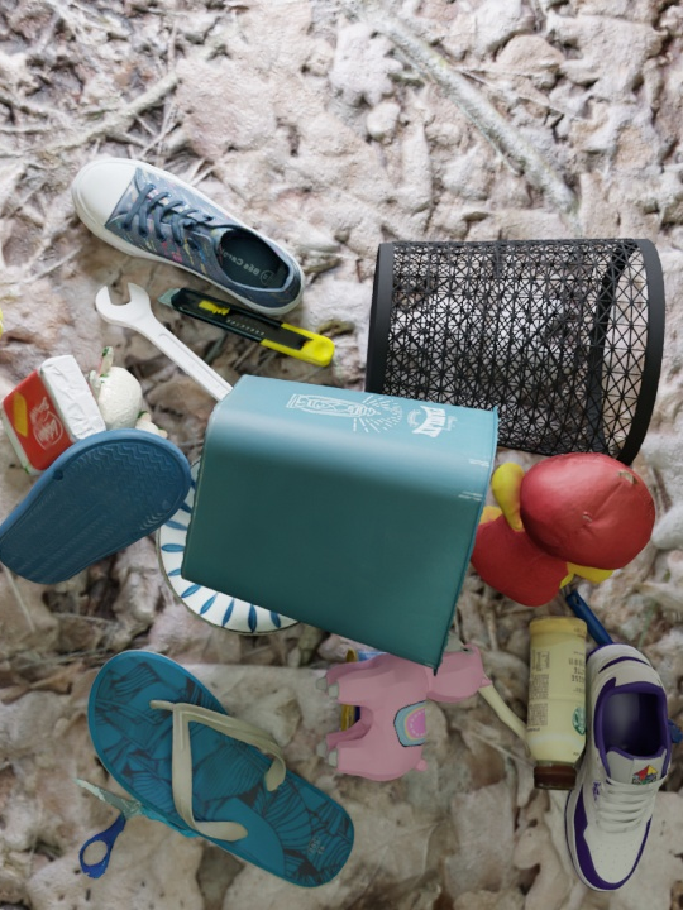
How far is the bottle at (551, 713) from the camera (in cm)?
112.0
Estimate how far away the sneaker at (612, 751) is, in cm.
111.2
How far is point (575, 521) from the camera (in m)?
1.02
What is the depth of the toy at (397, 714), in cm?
105.0
